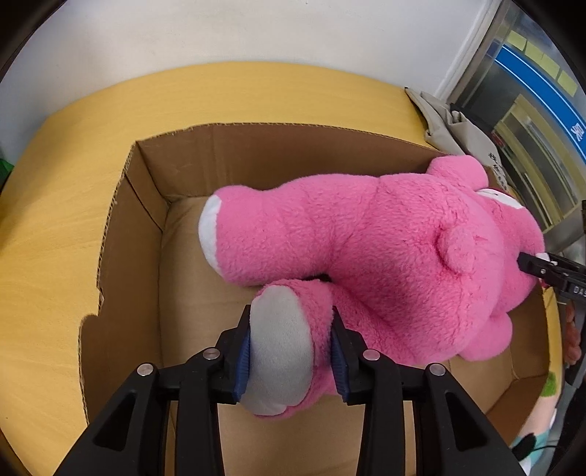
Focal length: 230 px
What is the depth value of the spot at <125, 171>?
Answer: It's roughly 120 millimeters from the lens.
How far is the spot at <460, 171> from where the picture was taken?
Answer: Around 162 millimeters.
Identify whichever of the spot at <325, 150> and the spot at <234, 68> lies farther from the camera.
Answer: The more distant is the spot at <234, 68>.
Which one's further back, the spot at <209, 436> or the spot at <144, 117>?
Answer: My answer is the spot at <144, 117>.
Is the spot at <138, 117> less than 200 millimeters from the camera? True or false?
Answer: False.
